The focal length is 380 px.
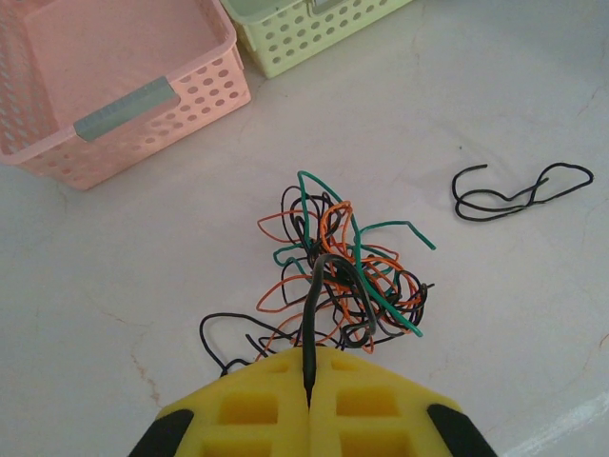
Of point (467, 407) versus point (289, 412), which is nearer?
point (289, 412)

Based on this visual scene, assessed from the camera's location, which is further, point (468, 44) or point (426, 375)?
point (468, 44)

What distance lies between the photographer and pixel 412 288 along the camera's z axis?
0.28 meters

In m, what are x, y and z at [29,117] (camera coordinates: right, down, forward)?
(-0.259, -0.104, 0.348)

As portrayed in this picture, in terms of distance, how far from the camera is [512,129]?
32.4 cm

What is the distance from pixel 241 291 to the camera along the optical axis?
0.31 meters

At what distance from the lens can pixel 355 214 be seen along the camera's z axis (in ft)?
1.04

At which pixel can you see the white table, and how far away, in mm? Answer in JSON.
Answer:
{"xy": [495, 343], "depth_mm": 273}

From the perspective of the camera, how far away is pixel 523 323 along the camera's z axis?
27.5 cm

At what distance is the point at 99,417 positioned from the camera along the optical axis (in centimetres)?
29.2

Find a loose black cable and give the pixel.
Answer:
[519, 195]

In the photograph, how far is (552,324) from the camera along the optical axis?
272 millimetres

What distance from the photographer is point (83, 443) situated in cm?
28.7

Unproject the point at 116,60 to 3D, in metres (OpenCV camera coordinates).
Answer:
(-0.205, -0.182, 0.402)

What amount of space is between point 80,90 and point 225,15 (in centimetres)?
20.4

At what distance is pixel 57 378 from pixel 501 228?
38.3 centimetres

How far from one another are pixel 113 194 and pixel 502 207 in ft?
1.14

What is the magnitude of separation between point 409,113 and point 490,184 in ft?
0.31

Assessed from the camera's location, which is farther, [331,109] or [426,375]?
[331,109]
